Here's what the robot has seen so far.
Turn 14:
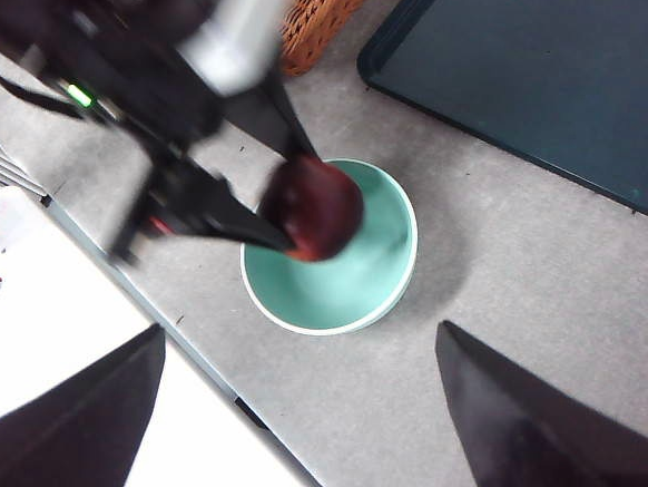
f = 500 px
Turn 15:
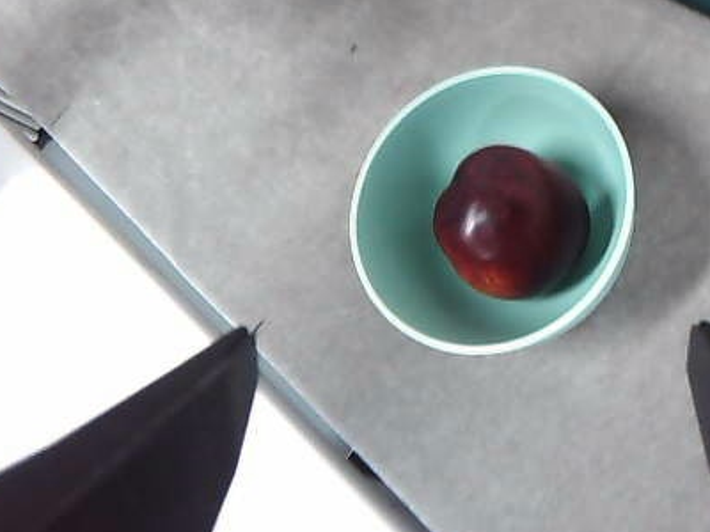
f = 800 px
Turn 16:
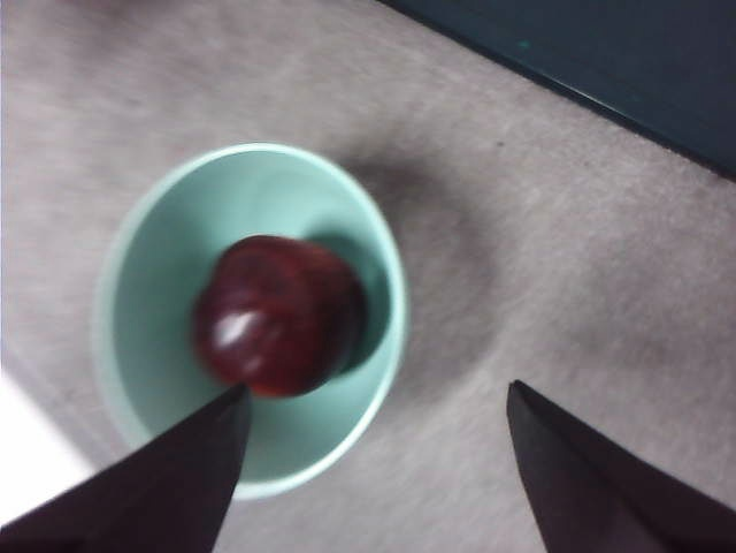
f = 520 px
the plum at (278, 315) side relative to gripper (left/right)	left
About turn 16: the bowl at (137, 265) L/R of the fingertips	left
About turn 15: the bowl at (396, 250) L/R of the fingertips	left
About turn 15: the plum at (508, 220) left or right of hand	right
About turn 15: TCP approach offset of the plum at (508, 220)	17cm
